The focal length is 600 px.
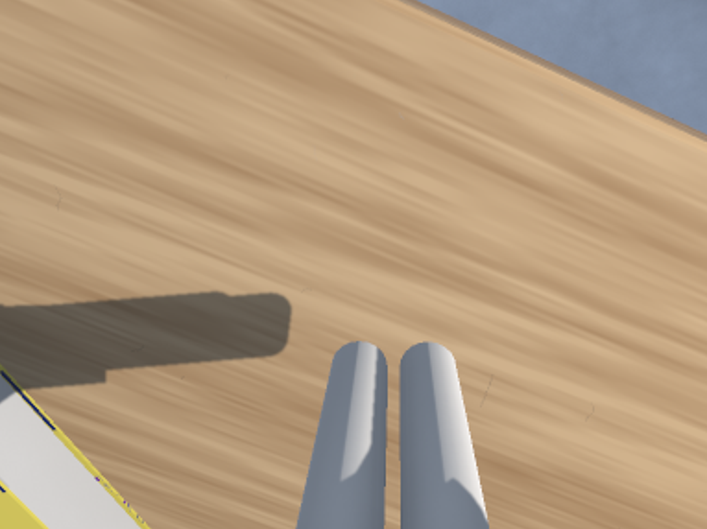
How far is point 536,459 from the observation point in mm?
187

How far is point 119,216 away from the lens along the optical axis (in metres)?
0.17

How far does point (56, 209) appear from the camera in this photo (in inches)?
6.54

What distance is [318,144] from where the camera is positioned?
14.9cm

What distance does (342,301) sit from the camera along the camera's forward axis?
169 mm

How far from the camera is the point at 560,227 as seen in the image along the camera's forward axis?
5.95 inches

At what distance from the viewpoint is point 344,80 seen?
0.14 m
